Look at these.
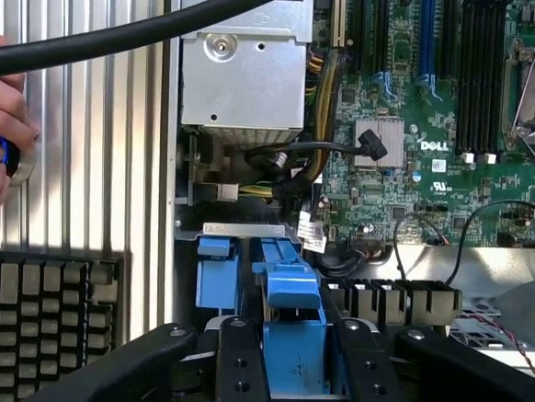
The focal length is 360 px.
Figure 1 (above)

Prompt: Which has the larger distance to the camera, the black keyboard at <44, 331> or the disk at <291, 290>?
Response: the black keyboard

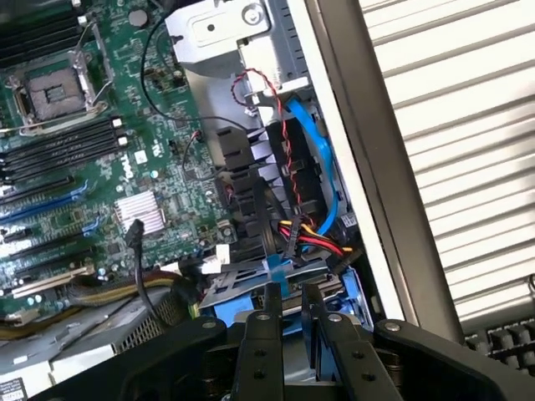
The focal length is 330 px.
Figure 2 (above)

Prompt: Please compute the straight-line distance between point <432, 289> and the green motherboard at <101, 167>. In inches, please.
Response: approximately 13.6 inches

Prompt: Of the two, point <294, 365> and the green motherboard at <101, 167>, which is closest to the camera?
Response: point <294, 365>

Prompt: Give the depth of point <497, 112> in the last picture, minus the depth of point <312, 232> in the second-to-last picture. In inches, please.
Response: 4.6 inches

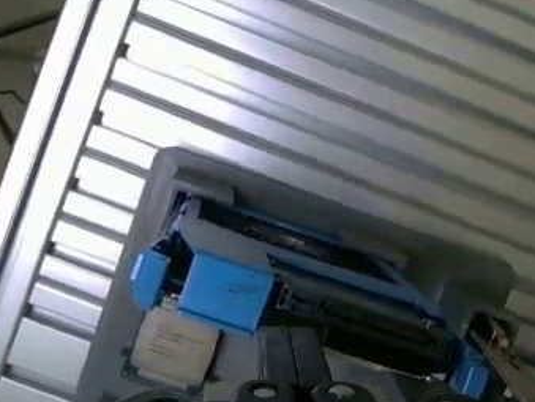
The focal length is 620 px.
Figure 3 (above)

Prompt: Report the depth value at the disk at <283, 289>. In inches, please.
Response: approximately 7.9 inches

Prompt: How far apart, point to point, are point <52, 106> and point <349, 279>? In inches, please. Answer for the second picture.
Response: approximately 14.4 inches

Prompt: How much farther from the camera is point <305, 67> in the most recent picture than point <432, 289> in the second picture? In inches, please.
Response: 5.0 inches

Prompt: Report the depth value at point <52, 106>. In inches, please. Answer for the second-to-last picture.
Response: approximately 14.3 inches

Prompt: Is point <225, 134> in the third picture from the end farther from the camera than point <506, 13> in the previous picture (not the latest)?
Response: no

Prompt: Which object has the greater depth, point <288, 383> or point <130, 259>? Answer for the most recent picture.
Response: point <130, 259>

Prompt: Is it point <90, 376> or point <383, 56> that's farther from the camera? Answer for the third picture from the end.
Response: point <383, 56>

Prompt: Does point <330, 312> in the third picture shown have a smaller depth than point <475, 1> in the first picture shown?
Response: yes

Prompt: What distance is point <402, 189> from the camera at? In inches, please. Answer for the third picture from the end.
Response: approximately 13.4 inches

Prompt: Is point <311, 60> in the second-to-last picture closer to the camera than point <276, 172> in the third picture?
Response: yes

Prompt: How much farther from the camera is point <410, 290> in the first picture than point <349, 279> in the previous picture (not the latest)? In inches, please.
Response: 1.9 inches

